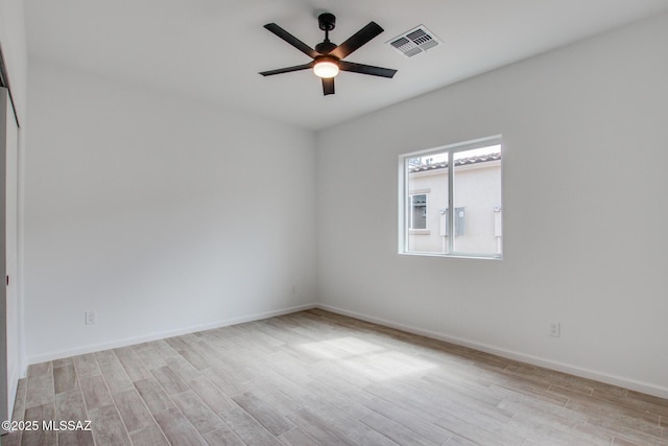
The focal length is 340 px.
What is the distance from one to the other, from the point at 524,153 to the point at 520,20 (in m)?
1.13

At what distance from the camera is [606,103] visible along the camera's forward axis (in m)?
2.74

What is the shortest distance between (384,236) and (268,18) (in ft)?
9.14

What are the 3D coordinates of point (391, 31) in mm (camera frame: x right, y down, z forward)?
(463, -1527, 2729)

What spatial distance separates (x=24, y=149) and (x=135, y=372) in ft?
7.28

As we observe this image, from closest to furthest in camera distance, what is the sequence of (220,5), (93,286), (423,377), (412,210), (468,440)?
1. (468,440)
2. (220,5)
3. (423,377)
4. (93,286)
5. (412,210)

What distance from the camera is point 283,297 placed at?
5.02 meters

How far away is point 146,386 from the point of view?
8.90 feet

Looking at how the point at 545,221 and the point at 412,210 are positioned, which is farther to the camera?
the point at 412,210

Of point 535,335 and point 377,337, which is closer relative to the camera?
point 535,335

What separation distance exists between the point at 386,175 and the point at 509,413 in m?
2.89

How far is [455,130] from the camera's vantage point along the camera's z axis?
12.1 ft

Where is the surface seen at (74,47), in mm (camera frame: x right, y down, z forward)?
(-2254, -1524, 2965)

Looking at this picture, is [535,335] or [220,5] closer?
[220,5]

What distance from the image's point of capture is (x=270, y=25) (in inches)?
91.0

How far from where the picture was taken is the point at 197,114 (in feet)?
13.7

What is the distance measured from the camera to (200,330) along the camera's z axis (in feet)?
13.6

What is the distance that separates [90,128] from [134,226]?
106cm

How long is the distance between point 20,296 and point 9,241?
100 centimetres

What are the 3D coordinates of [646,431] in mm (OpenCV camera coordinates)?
(1925, 1286, 2102)

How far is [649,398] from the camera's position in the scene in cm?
249

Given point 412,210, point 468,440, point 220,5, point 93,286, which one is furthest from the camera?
point 412,210

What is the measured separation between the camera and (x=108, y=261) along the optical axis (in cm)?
353
